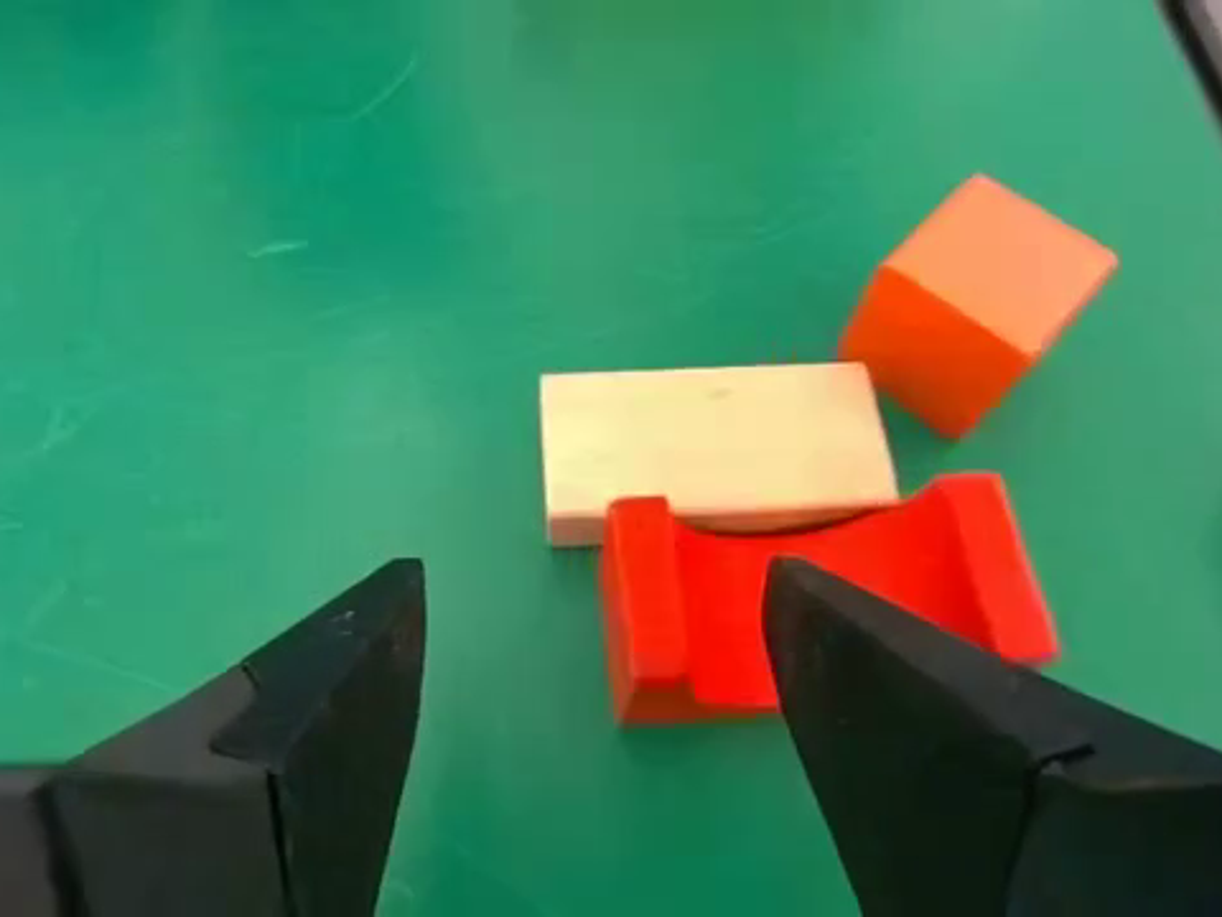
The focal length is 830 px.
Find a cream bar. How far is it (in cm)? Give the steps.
Pixel: (716, 449)
Opposite edges: (544, 461), (887, 444)
Apparent size = √((887 − 544)² + (461 − 444)²) = 343 px
True size ≈ 5.9 cm
Depth = focal length × true size ÷ apparent size = 830 × 5.9 ÷ 343 = 14.3 cm
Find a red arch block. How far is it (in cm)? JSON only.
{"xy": [726, 627], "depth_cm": 13.1}
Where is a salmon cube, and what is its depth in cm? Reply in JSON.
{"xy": [971, 304], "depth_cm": 13.7}
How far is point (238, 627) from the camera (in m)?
0.146
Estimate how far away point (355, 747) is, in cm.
7.5
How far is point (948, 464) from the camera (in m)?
0.157
